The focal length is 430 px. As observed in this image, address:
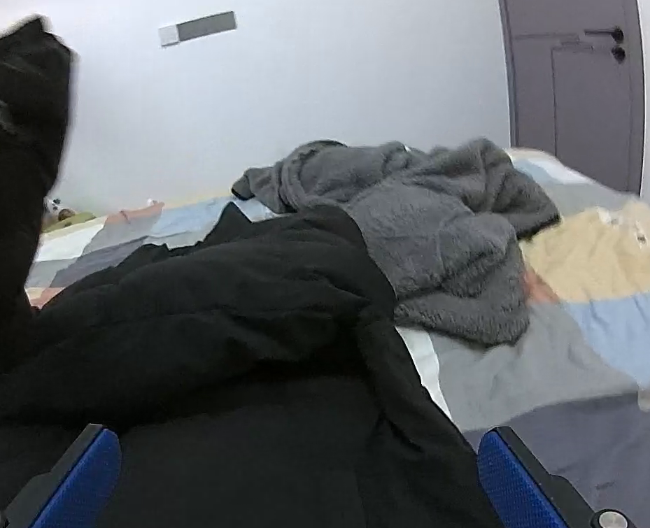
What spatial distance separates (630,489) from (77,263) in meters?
0.93

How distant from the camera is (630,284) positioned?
17.74 inches

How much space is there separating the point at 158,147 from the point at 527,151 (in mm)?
1538

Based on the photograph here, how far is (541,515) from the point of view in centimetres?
7.0

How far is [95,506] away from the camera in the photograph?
83mm

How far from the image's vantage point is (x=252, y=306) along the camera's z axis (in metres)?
0.31

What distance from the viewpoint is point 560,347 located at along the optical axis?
0.37 meters

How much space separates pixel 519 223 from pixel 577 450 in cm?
40.1

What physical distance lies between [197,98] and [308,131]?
51.8 centimetres

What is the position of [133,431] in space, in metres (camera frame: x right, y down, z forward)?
(-0.147, 0.129, 0.290)

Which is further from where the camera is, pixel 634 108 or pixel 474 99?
pixel 474 99

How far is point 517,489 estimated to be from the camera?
8.3cm

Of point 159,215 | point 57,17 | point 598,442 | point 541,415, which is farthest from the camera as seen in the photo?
point 57,17

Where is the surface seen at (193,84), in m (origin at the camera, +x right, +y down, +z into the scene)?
(-0.564, -0.804, 1.723)

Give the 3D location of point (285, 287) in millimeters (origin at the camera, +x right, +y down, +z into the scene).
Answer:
(-29, 18, 322)

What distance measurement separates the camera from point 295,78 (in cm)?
176.5

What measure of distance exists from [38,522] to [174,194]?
201.3 cm

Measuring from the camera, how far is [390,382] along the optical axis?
11.19 inches

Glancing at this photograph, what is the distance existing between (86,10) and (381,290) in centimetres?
198.6

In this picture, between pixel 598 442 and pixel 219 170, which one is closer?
pixel 598 442

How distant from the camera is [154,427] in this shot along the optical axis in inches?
11.50

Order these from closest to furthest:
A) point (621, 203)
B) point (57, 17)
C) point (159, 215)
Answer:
point (621, 203), point (159, 215), point (57, 17)

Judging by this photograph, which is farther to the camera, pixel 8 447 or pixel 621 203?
pixel 621 203
